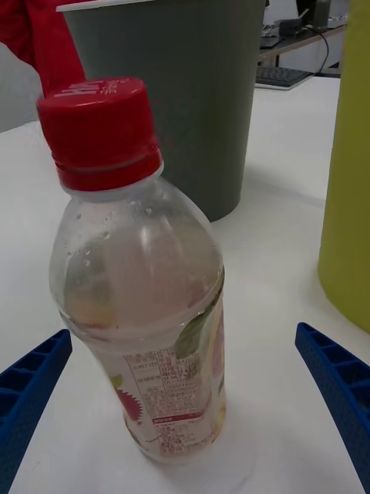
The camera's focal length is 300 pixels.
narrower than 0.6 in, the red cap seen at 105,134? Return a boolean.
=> false
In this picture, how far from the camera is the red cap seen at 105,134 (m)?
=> approximately 0.076 m
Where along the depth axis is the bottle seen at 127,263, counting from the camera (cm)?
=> approximately 9.2 cm
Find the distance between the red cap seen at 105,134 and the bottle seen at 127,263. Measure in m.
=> approximately 0.037 m
